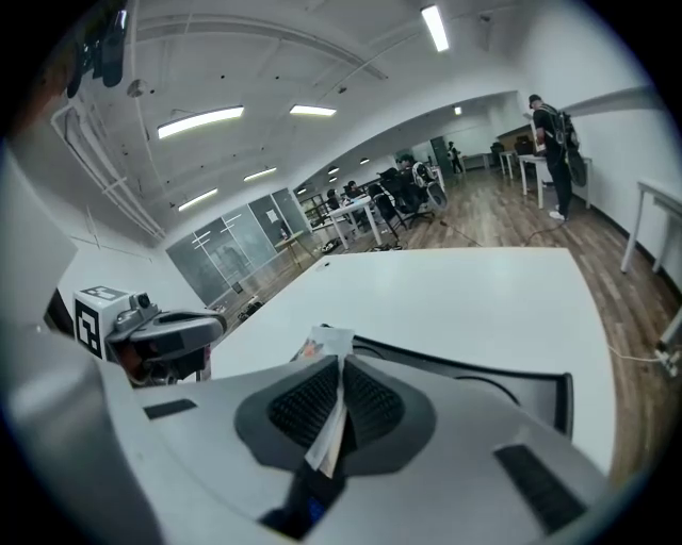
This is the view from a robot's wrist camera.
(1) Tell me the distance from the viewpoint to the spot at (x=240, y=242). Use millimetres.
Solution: 4533 mm
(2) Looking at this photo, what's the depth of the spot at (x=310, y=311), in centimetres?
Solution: 40.5 cm
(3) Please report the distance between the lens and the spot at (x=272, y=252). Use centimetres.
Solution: 512.2 cm
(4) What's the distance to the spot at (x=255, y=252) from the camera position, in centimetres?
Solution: 479.9 cm
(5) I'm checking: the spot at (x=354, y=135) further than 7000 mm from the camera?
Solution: no
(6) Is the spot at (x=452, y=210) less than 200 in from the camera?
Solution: yes
